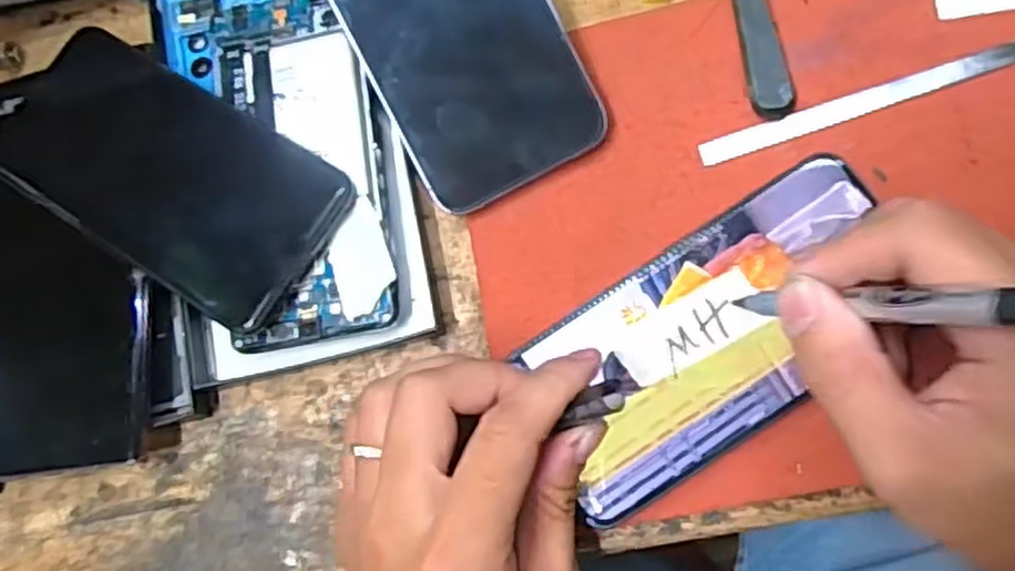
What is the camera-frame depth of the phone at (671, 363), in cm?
30.3
